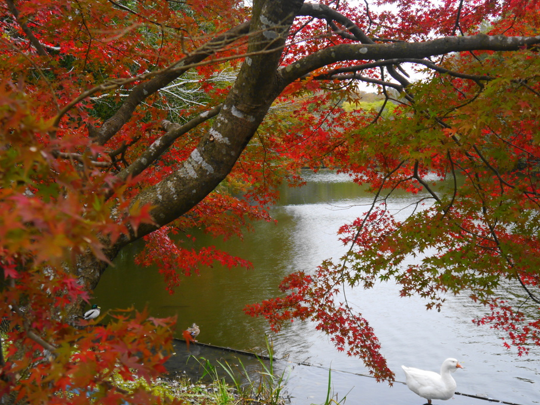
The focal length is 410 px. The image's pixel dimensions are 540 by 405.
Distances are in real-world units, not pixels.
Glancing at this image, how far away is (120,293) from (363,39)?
265 inches

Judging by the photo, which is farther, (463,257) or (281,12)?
(463,257)

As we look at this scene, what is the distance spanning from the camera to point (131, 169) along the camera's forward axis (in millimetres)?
2317

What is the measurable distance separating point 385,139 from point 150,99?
2.87 metres

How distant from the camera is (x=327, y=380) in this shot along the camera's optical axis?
474cm

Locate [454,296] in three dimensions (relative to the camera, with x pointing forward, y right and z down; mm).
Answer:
(7492, 3343, 1712)

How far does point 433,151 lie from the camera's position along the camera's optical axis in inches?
97.8

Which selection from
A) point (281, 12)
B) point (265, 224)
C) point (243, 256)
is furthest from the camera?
point (265, 224)

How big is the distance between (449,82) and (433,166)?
1.37 metres

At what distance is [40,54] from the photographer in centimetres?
240

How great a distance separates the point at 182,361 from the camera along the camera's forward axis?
517 cm

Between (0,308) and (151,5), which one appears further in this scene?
(151,5)

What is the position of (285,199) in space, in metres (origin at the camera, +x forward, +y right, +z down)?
(17.49, 0.65, -0.14)

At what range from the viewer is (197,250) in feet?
33.3

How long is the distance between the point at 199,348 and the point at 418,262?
5.53 metres

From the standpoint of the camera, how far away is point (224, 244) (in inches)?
411

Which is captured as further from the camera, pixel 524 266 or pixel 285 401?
pixel 285 401

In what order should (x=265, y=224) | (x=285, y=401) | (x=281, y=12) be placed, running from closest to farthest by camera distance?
(x=281, y=12) → (x=285, y=401) → (x=265, y=224)

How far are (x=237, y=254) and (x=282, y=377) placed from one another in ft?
18.2

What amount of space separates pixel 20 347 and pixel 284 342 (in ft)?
15.7

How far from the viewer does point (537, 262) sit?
102 inches

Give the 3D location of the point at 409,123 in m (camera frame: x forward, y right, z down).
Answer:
(2.45, 0.83, -0.47)

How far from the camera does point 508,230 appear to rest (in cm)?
904
